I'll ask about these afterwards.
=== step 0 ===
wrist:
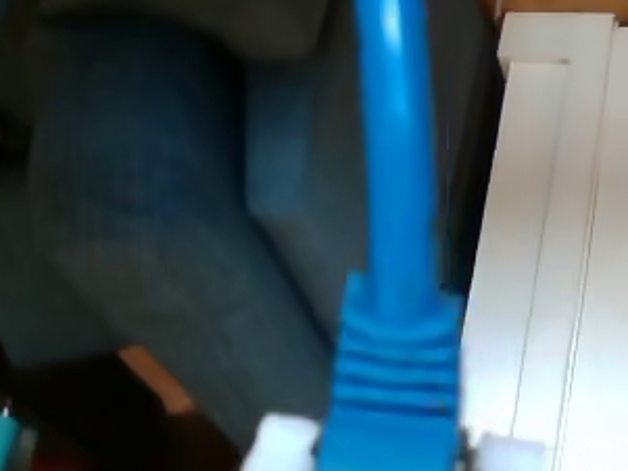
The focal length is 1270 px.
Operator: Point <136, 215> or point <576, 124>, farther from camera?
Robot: Point <576, 124>.
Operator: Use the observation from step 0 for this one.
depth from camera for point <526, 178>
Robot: 2.04 m.
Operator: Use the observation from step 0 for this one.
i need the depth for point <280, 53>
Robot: 1.26 m.
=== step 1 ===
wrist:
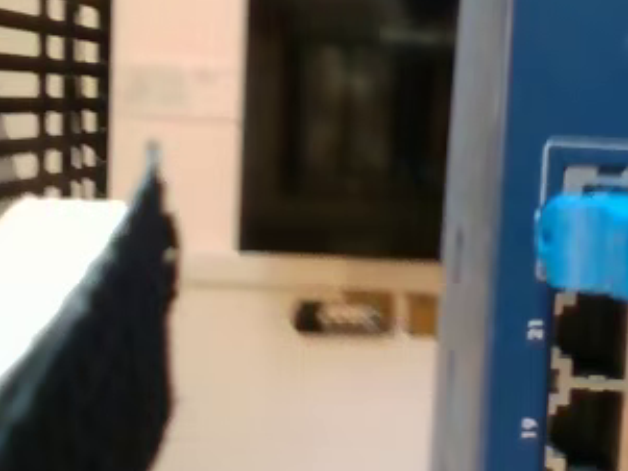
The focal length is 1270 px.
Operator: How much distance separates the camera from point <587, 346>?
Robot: 0.18 m.
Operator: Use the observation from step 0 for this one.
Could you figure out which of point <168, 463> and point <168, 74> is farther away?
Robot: Point <168, 463>.
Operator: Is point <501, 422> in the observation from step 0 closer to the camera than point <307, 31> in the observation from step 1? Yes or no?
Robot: No.
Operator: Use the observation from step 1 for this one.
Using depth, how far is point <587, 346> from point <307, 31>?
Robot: 0.94 m.
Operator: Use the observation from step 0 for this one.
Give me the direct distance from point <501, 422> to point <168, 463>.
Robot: 0.97 m.
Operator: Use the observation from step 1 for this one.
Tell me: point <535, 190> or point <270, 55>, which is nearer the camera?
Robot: Point <535, 190>.
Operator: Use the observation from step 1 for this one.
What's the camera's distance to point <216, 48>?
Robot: 1.13 m.
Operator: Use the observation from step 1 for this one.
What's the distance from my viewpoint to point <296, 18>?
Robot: 1.09 m.
